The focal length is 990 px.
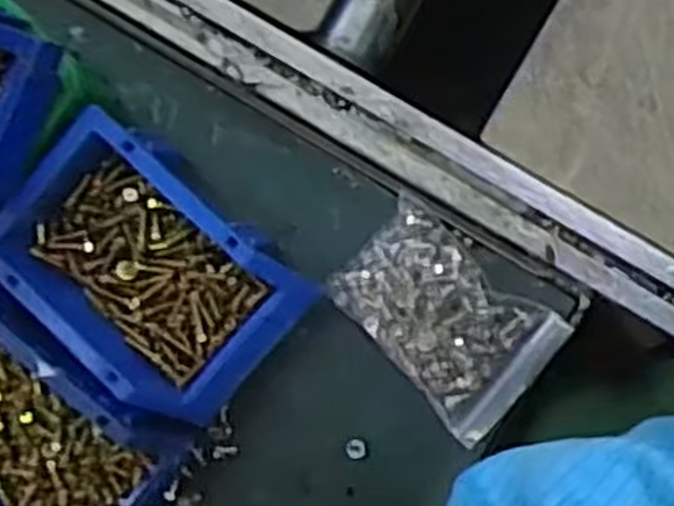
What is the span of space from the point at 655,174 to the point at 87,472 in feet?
1.208

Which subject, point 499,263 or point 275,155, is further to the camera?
point 275,155

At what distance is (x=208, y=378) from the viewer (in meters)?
0.575

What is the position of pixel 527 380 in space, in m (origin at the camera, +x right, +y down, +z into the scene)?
(0.109, 0.073, 0.561)

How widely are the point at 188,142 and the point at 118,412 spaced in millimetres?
170

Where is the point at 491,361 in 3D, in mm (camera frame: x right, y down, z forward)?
(88, 62, 562)

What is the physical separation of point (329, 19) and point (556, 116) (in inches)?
5.97

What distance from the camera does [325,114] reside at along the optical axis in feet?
2.004

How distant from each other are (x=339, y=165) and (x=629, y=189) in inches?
6.82

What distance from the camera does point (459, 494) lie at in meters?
0.294

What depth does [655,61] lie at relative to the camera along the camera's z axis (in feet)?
1.848

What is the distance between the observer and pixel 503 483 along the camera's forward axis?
0.293m

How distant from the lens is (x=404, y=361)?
1.854 ft

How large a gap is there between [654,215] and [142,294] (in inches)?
11.80

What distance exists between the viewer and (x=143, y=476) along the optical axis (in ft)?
1.934

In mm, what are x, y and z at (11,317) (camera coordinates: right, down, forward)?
(-173, 34, 561)

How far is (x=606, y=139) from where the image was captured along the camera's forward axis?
570mm

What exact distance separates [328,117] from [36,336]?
0.680ft

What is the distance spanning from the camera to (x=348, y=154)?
0.601 metres
